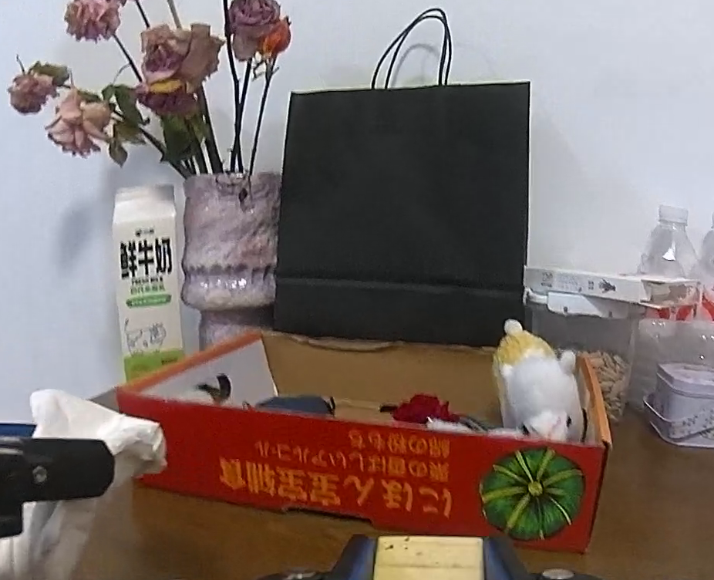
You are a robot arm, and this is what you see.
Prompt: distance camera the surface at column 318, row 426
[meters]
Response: roughly 0.326 meters

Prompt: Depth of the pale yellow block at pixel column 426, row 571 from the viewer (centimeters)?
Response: roughly 11.9 centimeters

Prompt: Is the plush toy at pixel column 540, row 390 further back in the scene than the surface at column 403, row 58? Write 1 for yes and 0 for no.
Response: 0

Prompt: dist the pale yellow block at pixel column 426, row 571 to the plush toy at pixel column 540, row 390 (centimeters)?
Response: roughly 23.4 centimeters

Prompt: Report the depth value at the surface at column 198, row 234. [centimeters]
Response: roughly 60.7 centimeters

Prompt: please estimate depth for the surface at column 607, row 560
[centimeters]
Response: roughly 27.9 centimeters

